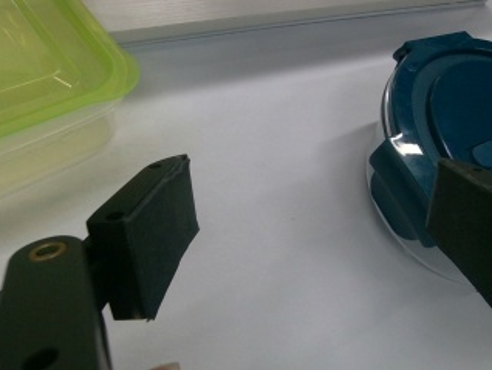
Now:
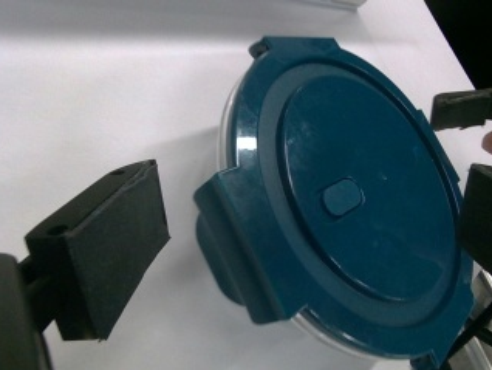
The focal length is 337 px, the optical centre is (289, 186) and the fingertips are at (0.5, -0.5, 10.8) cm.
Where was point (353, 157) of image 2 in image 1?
out of view
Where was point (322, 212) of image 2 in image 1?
[473, 165]
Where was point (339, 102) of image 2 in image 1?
[479, 78]
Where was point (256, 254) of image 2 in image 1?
[424, 191]
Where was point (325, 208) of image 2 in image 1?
[475, 161]
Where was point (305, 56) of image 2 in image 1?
[441, 50]
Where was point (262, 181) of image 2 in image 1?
[420, 143]
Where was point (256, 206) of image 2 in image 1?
[418, 159]
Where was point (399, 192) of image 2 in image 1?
out of view
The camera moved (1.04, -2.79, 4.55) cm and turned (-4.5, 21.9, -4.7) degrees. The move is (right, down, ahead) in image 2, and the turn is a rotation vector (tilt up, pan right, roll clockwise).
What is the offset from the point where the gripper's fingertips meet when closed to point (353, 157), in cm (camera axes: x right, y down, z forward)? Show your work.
Same point in image 1: out of view, so can't triangulate
Depth by eye ~ 14.6 cm
Right of the camera = (x - centre x) * depth / focal length = (353 - 289) * 14.6 / 337 = 2.8 cm
Down from the camera = (y - centre y) * depth / focal length = (157 - 186) * 14.6 / 337 = -1.3 cm
From the fingertips = (right, down, depth) - fingertips = (2.8, -1.3, 14.6) - (0.5, -0.5, 10.8) = (2.3, -0.8, 3.8) cm
Would the fingertips close on that exact spot? no
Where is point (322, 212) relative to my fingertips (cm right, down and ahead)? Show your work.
Same point in image 1: (473, 165)
Lens distortion: small
Corrected for the turn = (473, 165) rotated by (4.5, -21.9, 4.7) degrees = (331, 151)
Parallax in y = 151 - 212 = -61 px
Pixels from centre = 151 - 186 = -35 px
Depth = (focal length * move down - pixels from centre * move ahead) / parallax = (337 * (-2.79) - (-35) * 4.55) / (-61) = (-940.23 - (-159.25)) / (-61) = -780.98 / (-61) = 12.8 cm
Right of the camera = (x - centre x) * depth / focal length = (322 - 289) * 12.8 / 337 = 1.3 cm
Down from the camera = (y - centre y) * depth / focal length = (212 - 186) * 12.8 / 337 = 1.0 cm
From the fingertips = (right, down, depth) - fingertips = (1.3, 1.0, 12.8) - (0.5, -0.5, 10.8) = (0.8, 1.5, 2.0) cm
Would the fingertips close on that exact spot? no
